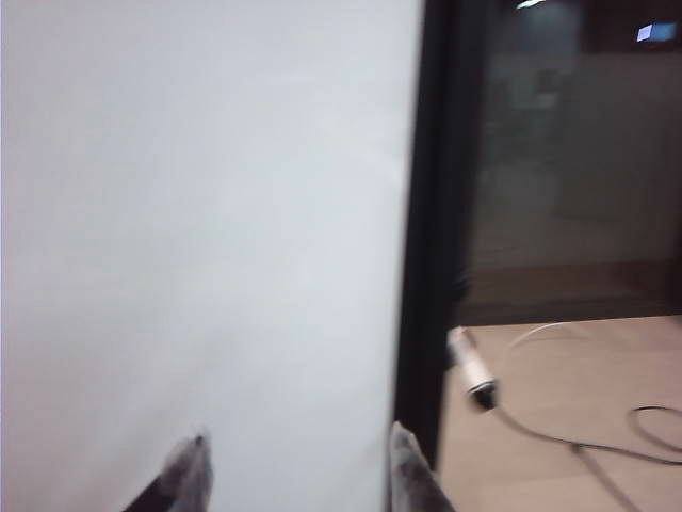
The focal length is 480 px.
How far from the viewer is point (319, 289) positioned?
0.330 m

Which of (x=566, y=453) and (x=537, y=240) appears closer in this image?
(x=566, y=453)

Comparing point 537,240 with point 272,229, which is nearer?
point 272,229

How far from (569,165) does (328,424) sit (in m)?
2.170

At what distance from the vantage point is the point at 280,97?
0.289 meters

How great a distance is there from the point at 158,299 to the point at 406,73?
21.5cm

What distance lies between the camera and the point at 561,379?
6.422ft

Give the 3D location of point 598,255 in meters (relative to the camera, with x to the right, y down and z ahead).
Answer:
(1.230, 0.005, 2.384)

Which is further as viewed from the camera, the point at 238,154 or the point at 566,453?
the point at 566,453

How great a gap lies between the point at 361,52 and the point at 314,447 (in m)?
0.280

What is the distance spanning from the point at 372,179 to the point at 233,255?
0.338ft

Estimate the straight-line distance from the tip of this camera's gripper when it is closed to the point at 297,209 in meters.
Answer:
0.227

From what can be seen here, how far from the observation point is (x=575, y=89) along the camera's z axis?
2095 mm

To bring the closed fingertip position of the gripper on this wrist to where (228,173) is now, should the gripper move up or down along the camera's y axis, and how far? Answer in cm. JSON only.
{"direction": "up", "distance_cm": 8.7}

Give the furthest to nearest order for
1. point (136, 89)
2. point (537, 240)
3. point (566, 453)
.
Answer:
1. point (537, 240)
2. point (566, 453)
3. point (136, 89)

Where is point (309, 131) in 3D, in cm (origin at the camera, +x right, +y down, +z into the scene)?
(-2.3, -7.5, 29.6)

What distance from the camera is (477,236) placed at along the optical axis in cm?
225.3

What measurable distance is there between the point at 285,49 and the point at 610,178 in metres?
2.345

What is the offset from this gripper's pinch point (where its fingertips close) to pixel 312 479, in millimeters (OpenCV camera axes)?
(-18, 138, 284)

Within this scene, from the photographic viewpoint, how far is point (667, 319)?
98.02 inches

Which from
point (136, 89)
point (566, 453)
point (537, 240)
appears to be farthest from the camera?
point (537, 240)

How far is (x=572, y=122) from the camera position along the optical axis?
2.140 metres

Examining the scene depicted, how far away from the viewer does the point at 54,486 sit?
36.2 cm

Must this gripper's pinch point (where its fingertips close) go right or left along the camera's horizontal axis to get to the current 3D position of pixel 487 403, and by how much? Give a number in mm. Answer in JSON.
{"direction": "right", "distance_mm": 97}

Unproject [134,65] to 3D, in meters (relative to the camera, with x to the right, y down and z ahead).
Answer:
(-0.121, -0.108, 0.278)

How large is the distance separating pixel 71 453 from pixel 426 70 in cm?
36.1

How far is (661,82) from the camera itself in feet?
7.021
